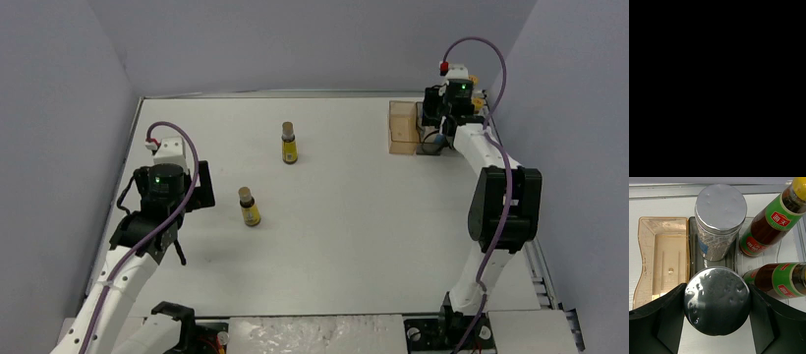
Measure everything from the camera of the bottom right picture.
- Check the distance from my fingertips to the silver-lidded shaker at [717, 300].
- Approximately 1.3 in.
